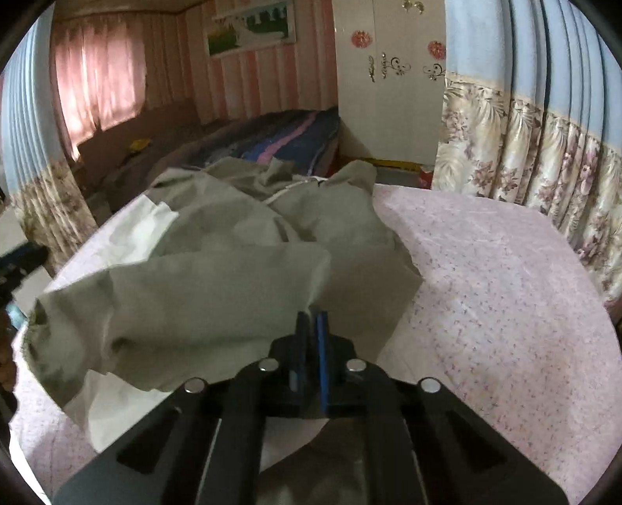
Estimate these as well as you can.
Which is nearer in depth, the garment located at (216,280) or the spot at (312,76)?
garment located at (216,280)
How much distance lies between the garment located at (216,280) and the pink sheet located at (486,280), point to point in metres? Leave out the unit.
0.286
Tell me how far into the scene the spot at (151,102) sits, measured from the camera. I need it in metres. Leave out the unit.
2.148
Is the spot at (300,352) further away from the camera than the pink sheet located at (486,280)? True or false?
false
